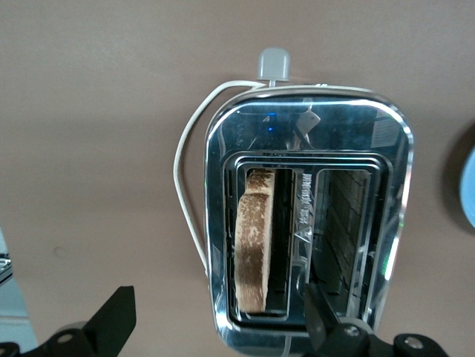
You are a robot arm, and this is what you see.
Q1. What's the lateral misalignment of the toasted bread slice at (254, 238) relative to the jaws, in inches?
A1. Roughly 0.8 in to the right for the toasted bread slice at (254, 238).

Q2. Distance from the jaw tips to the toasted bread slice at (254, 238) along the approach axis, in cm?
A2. 2.0 cm from the fingertips.

